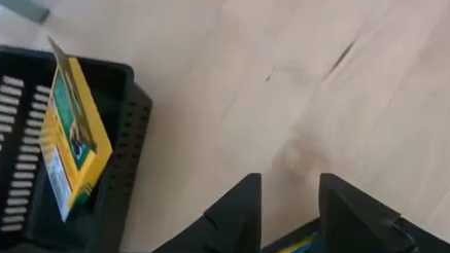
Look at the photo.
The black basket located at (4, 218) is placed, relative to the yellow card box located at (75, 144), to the left in this shot.
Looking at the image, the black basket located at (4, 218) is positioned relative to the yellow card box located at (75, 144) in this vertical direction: down.
